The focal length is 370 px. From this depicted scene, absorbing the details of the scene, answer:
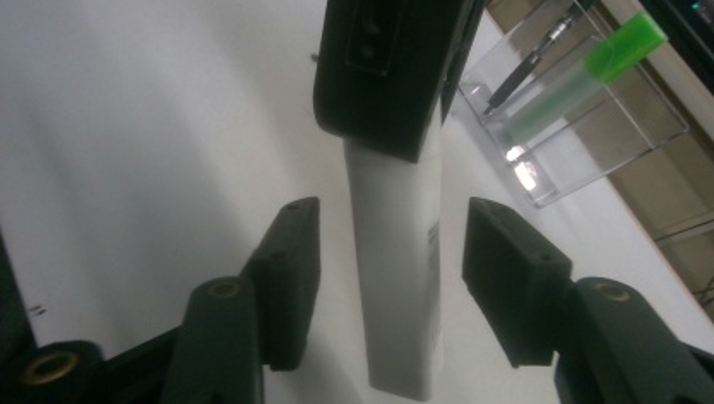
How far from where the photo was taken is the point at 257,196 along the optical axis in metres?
0.156

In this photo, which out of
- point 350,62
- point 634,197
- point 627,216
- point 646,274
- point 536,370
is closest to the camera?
point 350,62

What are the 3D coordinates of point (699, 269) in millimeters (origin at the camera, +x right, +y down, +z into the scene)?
(1267, 251, 1363)

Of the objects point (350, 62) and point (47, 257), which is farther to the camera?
point (47, 257)

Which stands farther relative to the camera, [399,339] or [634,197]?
[634,197]

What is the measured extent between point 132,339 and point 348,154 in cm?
8.5

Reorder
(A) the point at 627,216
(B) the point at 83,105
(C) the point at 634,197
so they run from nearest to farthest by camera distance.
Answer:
(B) the point at 83,105 < (A) the point at 627,216 < (C) the point at 634,197

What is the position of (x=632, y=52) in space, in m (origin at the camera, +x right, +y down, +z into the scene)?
(0.175, -0.095, 0.234)

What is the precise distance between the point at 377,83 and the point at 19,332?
0.110 meters

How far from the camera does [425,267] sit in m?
0.092

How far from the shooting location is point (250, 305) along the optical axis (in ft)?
0.199

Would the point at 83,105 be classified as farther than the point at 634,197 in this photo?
No

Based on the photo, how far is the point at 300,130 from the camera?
18.9 centimetres

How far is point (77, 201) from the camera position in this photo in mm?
118

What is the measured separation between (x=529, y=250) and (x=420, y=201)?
25 mm

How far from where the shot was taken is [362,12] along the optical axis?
2.48 inches

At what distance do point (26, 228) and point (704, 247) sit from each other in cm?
184.3

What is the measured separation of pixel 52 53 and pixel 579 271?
33.8cm

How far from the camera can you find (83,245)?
0.371 feet

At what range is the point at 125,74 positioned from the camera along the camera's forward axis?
5.85 inches

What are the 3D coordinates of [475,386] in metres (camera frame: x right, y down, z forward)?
(0.055, 0.085, 0.172)

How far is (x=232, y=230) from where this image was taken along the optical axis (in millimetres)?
142
